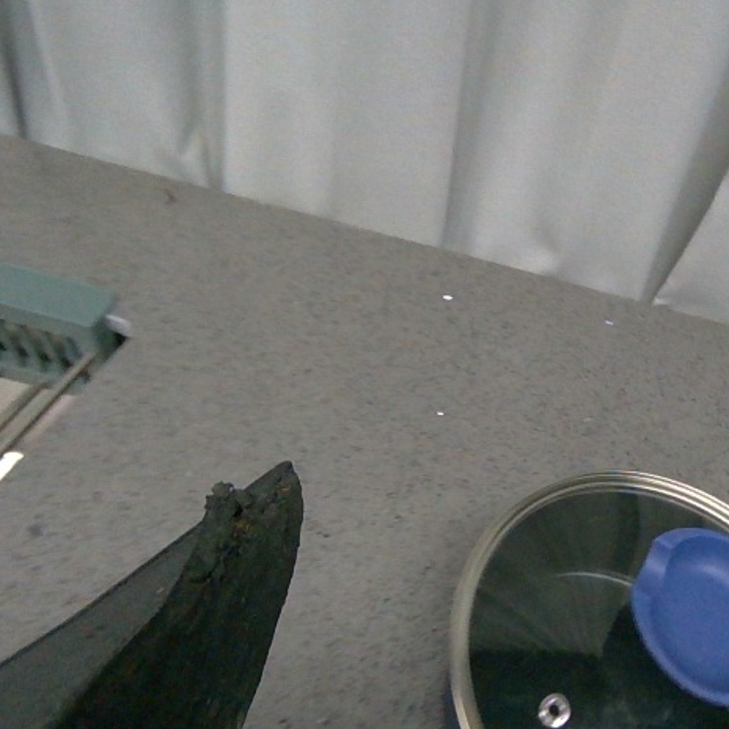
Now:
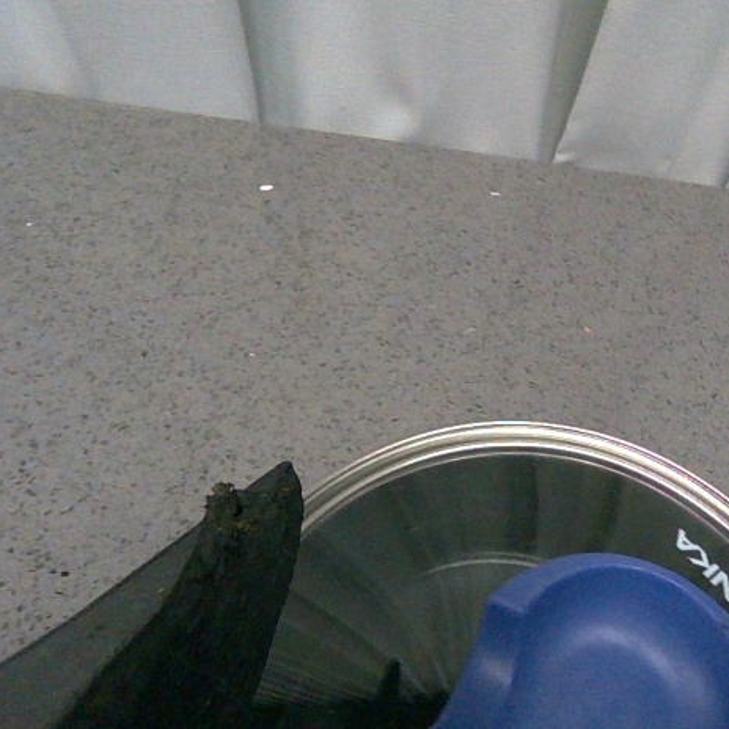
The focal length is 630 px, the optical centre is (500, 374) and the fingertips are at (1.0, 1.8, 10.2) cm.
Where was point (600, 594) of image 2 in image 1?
[704, 549]
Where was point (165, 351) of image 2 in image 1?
[383, 402]
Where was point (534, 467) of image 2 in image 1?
[638, 505]
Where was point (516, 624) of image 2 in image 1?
[666, 554]
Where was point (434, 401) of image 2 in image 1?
[562, 464]
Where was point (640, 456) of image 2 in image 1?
[711, 501]
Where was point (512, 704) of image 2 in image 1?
[663, 590]
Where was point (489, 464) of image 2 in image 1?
[608, 499]
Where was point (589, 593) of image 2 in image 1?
[699, 548]
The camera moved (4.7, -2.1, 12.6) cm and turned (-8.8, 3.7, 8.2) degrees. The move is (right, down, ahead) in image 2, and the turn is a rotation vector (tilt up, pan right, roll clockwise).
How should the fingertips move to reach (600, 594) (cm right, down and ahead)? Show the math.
Match in image 1: (704, 549)
Lens distortion: small
Corrected for the turn = (704, 549) rotated by (8.8, -3.7, -8.2) degrees = (670, 420)
Parallax in y = 420 − 594 = -174 px
Pixels from centre = 420 − 374 = 46 px
Depth = (focal length × move down − pixels from centre × move ahead) / parallax = (630 × (-2.1) − 46 × 12.6) / (-174) = (-1323 − 579.6) / (-174) = -1902.6 / (-174) = 10.9 cm
Right of the camera = (x − centre x) × depth / focal length = (600 − 500) × 10.9 / 630 = 1.7 cm
Down from the camera = (y − centre y) × depth / focal length = (594 − 374) × 10.9 / 630 = 3.8 cm
From the fingertips = (right, down, depth) − fingertips = (1.7, 3.8, 10.9) − (1.0, 1.8, 10.2) = (0.7, 2.0, 0.7) cm
Between the fingers? no
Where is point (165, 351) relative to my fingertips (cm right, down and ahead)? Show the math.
Match in image 1: (383, 402)
Lens distortion: small
Corrected for the turn = (383, 402) rotated by (8.8, -3.7, -8.2) degrees = (338, 325)
Parallax in x = 338 − 165 = 173 px
Pixels from centre = 338 − 500 = -162 px
Depth = (focal length × move right − pixels from centre × move ahead) / parallax = (630 × 4.7 − (-162) × 12.6) / 173 = (2961 − (-2041.2)) / 173 = 5002.2 / 173 = 28.9 cm
Right of the camera = (x − centre x) × depth / focal length = (165 − 500) × 28.9 / 630 = -15.4 cm
Down from the camera = (y − centre y) × depth / focal length = (351 − 374) × 28.9 / 630 = -1.1 cm
From the fingertips = (right, down, depth) − fingertips = (-15.4, -1.1, 28.9) − (1.0, 1.8, 10.2) = (-16.4, -2.9, 18.7) cm
Between the fingers? no
